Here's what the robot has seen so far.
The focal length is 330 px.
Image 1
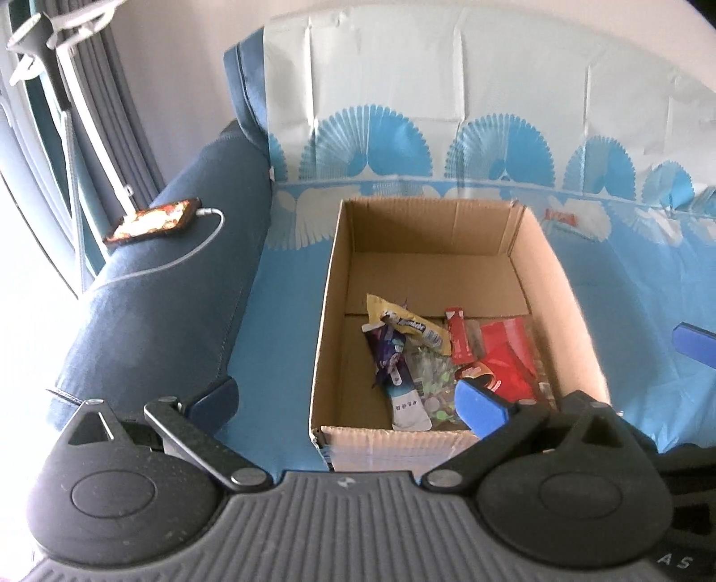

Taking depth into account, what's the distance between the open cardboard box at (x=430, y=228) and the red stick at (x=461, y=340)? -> I get 191 mm.
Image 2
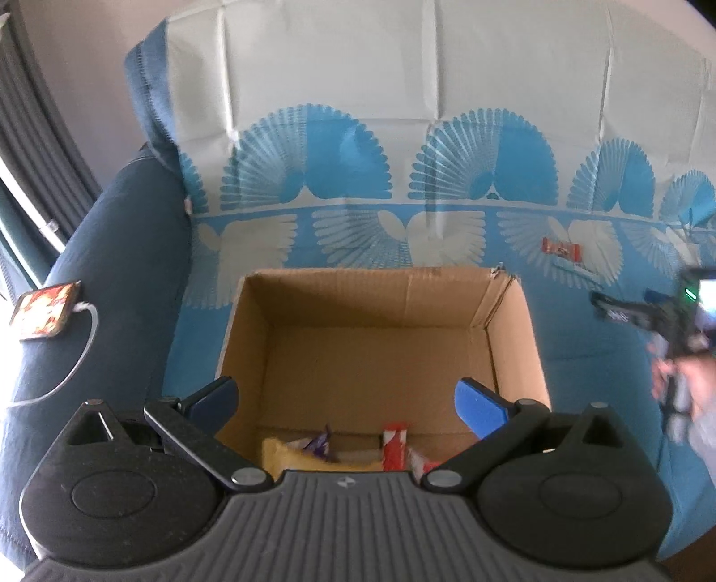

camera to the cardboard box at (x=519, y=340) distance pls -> 297 mm from the camera.
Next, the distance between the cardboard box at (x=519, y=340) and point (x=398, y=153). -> Estimated: 326 mm.
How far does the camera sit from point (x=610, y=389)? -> Around 342 mm.
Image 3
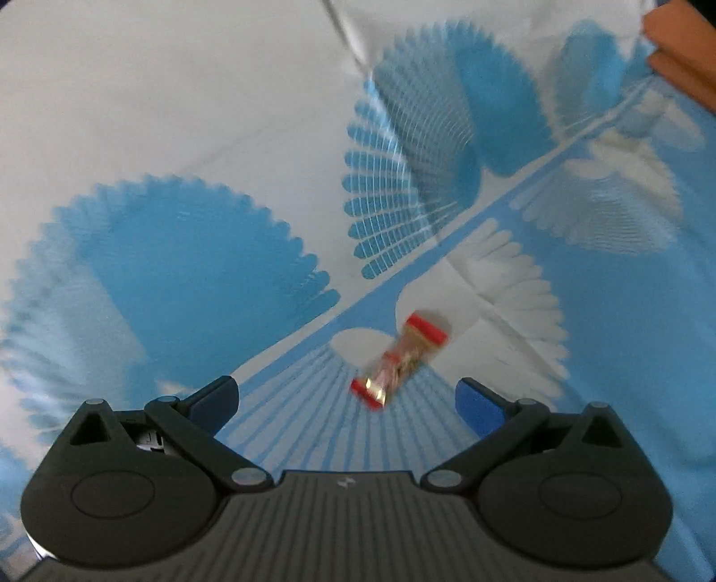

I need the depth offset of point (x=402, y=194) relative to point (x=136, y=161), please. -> Approximately 82 mm.
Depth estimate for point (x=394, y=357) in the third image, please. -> Around 218 mm.
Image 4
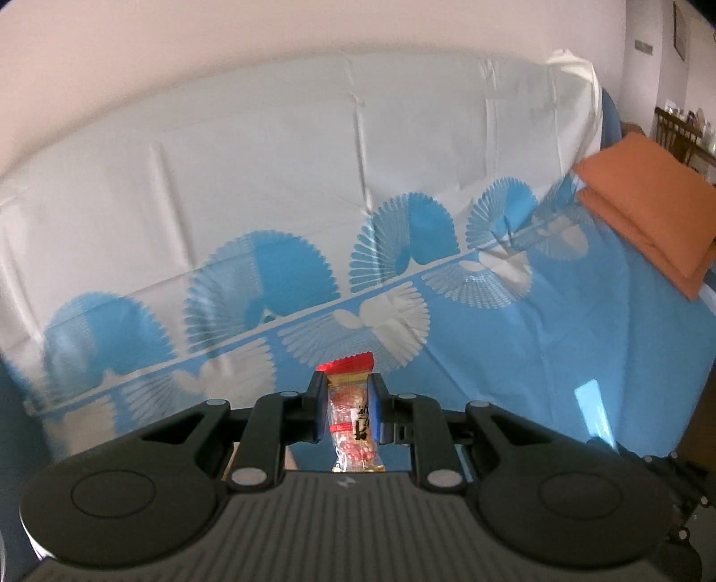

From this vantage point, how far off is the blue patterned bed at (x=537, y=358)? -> Approximately 519 mm.
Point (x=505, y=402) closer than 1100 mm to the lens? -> Yes.
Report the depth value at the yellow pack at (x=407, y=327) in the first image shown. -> Maybe 379 mm.
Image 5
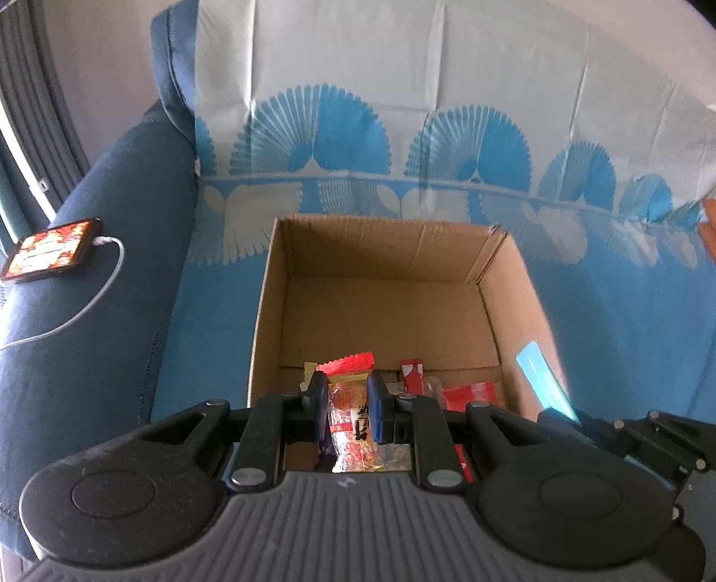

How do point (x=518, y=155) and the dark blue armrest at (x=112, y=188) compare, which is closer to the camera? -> The dark blue armrest at (x=112, y=188), it seems.
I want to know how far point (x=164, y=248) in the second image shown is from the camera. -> 441 mm, roughly.
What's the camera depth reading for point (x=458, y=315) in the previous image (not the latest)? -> It's 600 mm away.
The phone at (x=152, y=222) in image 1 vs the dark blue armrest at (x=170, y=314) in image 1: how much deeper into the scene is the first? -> The gap is 65 mm.
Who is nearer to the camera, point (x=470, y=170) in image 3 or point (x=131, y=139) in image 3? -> Point (x=131, y=139) in image 3 is closest.
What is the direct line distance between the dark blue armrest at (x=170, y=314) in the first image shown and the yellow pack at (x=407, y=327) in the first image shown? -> I'd say 277 mm.
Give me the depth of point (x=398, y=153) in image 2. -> 467 mm.
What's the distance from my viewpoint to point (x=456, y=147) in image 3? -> Roughly 235 mm from the viewpoint.
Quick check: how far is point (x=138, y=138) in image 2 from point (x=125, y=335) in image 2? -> Close to 592 mm.
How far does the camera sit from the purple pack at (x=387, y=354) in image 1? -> Its depth is about 371 mm.
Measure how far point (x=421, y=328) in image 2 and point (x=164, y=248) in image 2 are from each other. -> About 384 mm apart.
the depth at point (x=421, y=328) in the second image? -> Estimated at 399 mm.
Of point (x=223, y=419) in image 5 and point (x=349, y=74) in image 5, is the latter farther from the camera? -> Yes.
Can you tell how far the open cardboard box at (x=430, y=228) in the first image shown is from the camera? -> It's about 495 mm away.
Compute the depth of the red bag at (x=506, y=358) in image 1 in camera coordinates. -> Estimated at 352 mm.
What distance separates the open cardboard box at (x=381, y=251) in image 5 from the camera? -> The open cardboard box at (x=381, y=251) in image 5 sits about 406 mm away.
